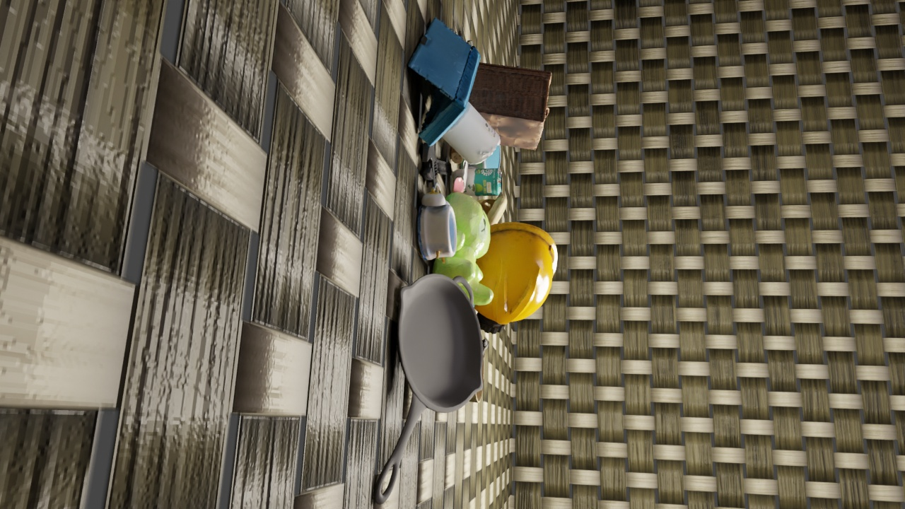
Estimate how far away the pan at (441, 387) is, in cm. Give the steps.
Opposite edges: (418, 278), (388, 497)
True span across the view ~ 29.8 cm
Span in the image = sqrt((418 - 388)**2 + (497 - 278)**2) = 221 px
Focal length ~ 650 px
Depth = focal length * true span / span in the image = 650 * 29.8 / 221 = 87.6 cm
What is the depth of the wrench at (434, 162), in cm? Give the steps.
Opposite edges: (434, 145), (434, 186)
True span across the view ~ 7.2 cm
Span in the image = 186 - 145 = 41 px
Depth = focal length * true span / span in the image = 650 * 7.2 / 41 = 114.1 cm
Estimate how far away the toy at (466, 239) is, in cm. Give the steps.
Opposite edges: (470, 195), (475, 305)
True span across the view ~ 19.2 cm
Span in the image = sqrt((475 - 470)**2 + (305 - 195)**2) = 110 px
Depth = focal length * true span / span in the image = 650 * 19.2 / 110 = 113.5 cm
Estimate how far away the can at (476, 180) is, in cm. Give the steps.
Opposite edges: (450, 178), (501, 183)
True span across the view ~ 10.3 cm
Span in the image = sqrt((501 - 450)**2 + (183 - 178)**2) = 51 px
Depth = focal length * true span / span in the image = 650 * 10.3 / 51 = 131.3 cm
